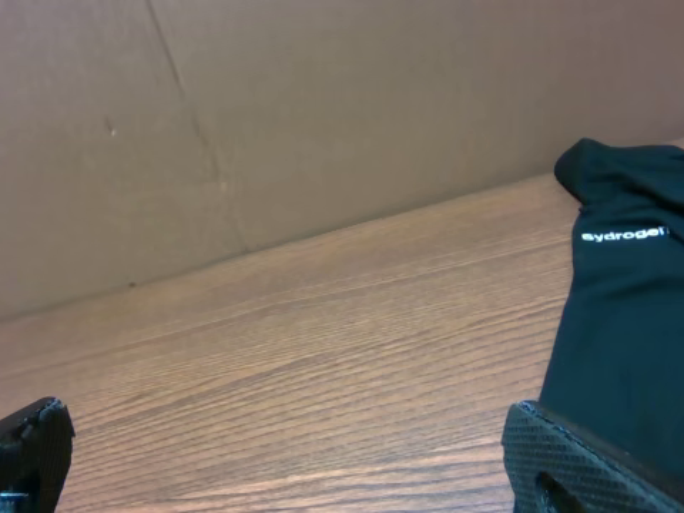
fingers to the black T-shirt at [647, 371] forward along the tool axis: 16.2 cm
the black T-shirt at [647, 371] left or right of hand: right
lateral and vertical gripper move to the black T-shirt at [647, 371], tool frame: right by 22.7 cm, down by 11.6 cm
